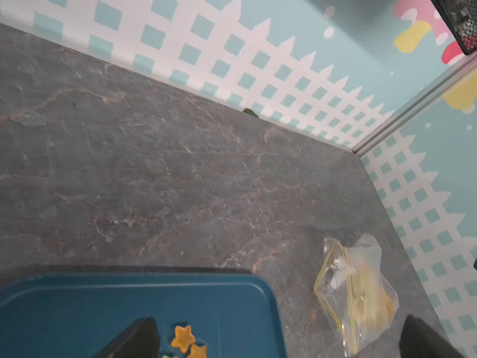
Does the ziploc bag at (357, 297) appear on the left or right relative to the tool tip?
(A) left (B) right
B
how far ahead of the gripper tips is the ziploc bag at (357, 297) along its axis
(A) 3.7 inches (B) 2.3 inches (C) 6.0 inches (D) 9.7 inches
D
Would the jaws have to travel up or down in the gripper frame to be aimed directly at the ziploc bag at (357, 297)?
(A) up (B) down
B
